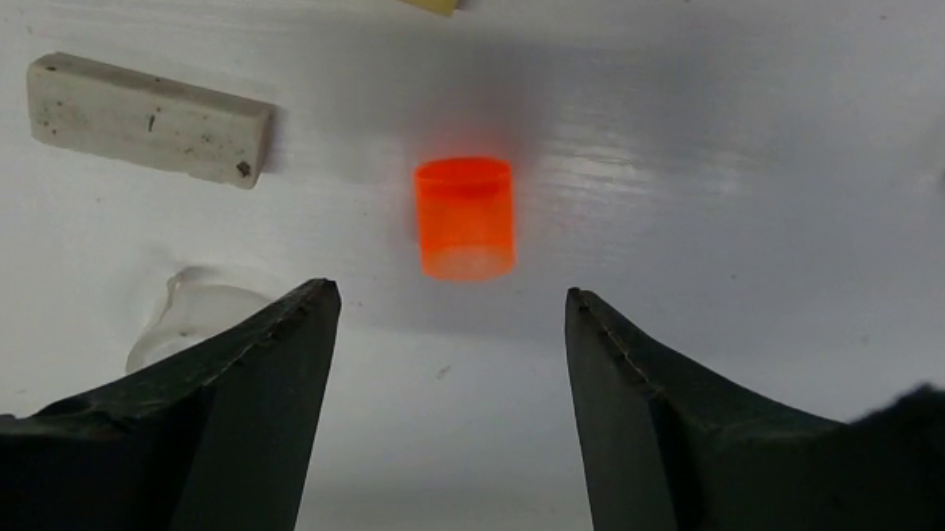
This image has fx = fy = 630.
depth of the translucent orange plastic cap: 6.4 in
